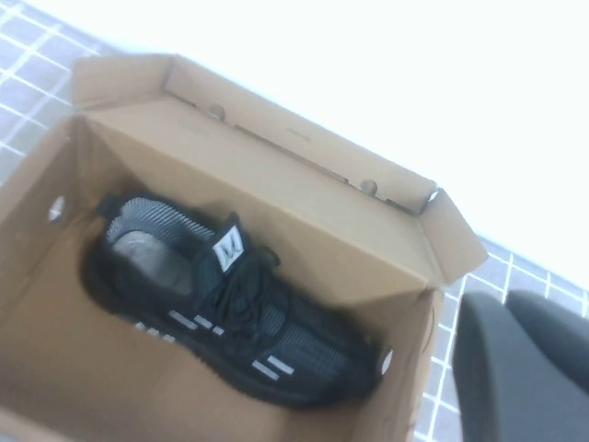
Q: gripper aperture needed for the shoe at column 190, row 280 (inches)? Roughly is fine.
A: Around 4 in.
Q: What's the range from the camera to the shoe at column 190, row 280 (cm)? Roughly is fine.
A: Around 42 cm.
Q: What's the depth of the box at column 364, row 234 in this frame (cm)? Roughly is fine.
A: Around 47 cm.
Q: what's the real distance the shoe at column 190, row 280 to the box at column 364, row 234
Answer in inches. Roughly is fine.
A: Around 6 in.
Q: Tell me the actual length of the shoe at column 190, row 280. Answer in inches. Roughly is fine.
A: Around 10 in.
